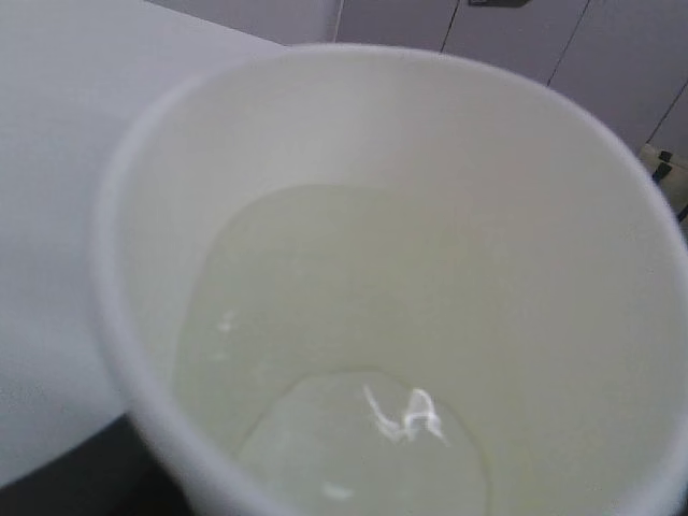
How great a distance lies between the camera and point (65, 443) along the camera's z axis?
7.53 inches

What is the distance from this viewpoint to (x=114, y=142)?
34.3 cm

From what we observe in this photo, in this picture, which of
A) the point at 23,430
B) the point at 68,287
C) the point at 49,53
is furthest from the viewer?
the point at 49,53

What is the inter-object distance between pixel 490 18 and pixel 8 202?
1690 mm

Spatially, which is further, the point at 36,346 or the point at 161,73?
the point at 161,73

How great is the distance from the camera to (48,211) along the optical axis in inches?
11.05

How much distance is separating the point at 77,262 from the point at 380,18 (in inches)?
64.82

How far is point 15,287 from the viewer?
9.38 inches

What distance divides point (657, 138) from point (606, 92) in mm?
270

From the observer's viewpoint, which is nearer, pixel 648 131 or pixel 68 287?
pixel 68 287

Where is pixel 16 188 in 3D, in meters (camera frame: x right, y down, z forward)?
(-0.177, -0.028, 0.288)

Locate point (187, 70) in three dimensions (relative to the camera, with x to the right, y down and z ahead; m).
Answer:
(-0.130, -0.142, 0.443)

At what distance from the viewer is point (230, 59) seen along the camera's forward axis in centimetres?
48.2

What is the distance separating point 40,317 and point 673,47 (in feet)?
6.52

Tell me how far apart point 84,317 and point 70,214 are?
7.5cm

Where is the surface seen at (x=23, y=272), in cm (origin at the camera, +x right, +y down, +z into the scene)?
(-14.8, 1.5, 24.6)

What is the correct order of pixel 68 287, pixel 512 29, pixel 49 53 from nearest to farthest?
pixel 68 287 < pixel 49 53 < pixel 512 29

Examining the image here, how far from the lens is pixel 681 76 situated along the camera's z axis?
5.749 ft

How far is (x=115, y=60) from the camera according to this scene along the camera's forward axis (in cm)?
42.6

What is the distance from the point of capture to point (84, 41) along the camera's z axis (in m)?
0.44

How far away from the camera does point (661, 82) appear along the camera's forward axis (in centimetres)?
177.1

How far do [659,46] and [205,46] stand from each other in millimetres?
1711

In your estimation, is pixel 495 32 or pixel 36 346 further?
pixel 495 32
